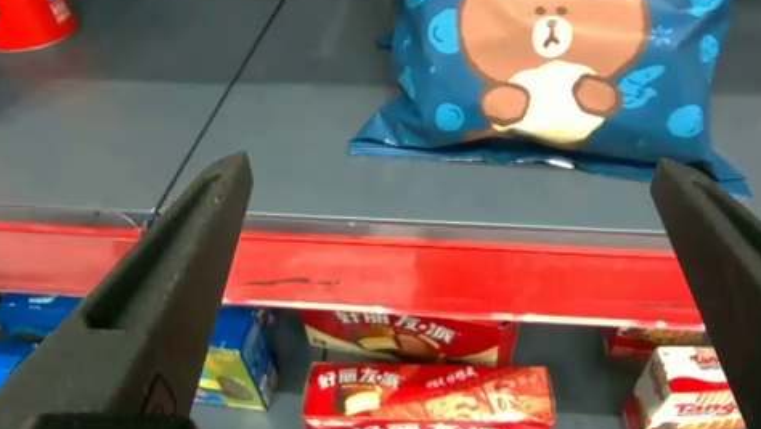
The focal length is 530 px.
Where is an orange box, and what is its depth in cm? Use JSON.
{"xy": [394, 413], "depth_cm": 51.2}
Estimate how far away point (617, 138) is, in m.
0.264
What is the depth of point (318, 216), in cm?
26.2
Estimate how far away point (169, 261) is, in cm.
8.9
